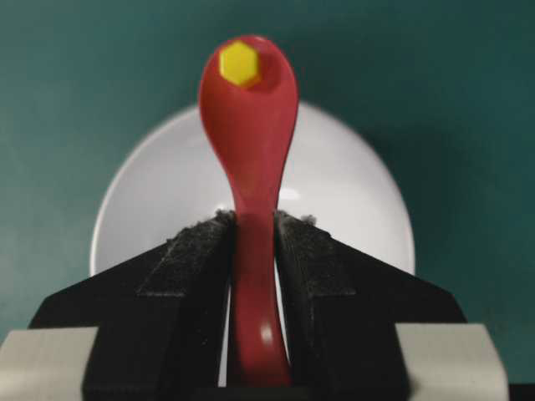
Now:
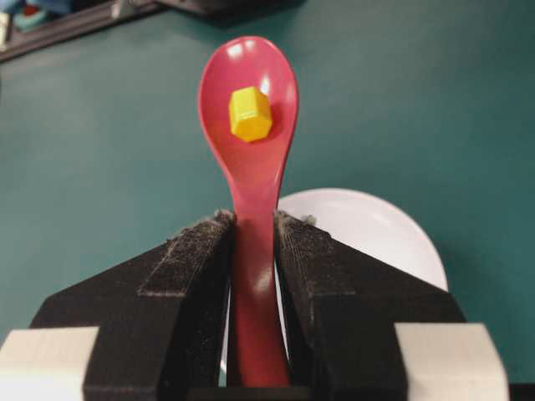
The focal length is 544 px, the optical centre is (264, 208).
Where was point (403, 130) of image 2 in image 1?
out of view
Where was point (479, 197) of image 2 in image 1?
[465, 75]
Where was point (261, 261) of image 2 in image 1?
moved
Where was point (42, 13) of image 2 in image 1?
out of view
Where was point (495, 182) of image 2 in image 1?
[488, 51]
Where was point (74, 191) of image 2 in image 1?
out of view
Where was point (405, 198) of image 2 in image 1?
[365, 77]
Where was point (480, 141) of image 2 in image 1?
out of view
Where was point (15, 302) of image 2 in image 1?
out of view
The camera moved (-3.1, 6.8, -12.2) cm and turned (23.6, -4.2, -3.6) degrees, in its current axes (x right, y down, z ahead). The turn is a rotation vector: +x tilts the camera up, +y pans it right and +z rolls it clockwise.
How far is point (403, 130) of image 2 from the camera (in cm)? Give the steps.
Match in image 1: out of view, so can't triangulate
Depth by eye ≈ 47.3 cm
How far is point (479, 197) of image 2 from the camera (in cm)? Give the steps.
Match in image 1: (465, 75)
Lens distortion: small
Without the rotation = (465, 75) rotated by (-23.6, 4.2, 3.6) degrees = (511, 316)
Disparity in y = 316 − 197 = 119 px
Pixels from centre = 316 − 208 = 108 px
Depth = (focal length × move down − pixels from centre × move ahead) ÷ disparity = (544 × 6.8 − 108 × (-12.2)) ÷ 119 = (3699.2 − (-1317.6)) ÷ 119 = 5016.8 ÷ 119 = 42.2 cm
